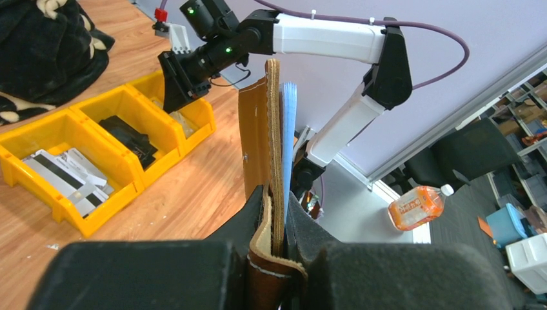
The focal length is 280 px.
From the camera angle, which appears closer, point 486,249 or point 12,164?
point 12,164

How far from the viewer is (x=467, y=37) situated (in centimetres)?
67.6

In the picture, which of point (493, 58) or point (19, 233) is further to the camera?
point (493, 58)

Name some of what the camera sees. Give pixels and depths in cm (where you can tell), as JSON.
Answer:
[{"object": "orange bottle", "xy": [415, 206], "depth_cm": 83.9}, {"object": "card holder", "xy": [261, 135]}]

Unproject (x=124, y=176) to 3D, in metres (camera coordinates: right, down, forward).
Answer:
(-0.270, 0.033, 0.484)

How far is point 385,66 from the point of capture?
44.5 centimetres

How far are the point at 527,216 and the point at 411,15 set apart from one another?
13.788ft

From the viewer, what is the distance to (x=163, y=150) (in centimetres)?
58.9

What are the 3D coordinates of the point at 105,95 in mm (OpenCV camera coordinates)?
(-325, -116, 519)

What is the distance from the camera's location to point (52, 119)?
1.440 ft

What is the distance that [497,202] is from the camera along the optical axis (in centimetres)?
415.5

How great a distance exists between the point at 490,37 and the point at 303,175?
0.559 metres

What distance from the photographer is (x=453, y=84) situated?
0.741m

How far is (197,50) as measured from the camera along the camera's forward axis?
0.515 metres

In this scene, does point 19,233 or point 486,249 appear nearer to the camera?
point 19,233

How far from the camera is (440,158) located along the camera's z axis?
2.492m

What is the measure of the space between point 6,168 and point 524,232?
14.628 feet

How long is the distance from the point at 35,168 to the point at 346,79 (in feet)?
2.491
